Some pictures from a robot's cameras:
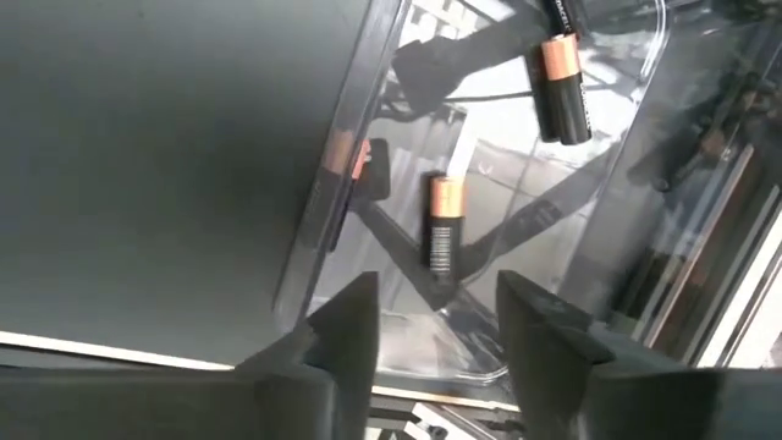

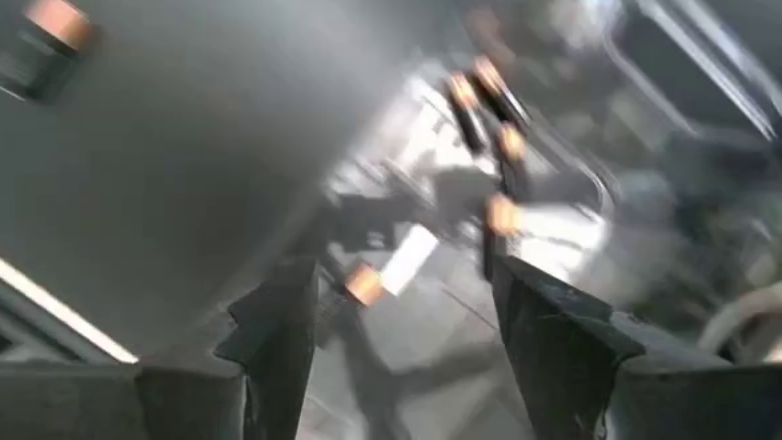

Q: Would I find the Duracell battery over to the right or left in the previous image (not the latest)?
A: right
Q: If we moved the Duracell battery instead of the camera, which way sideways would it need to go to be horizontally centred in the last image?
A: right
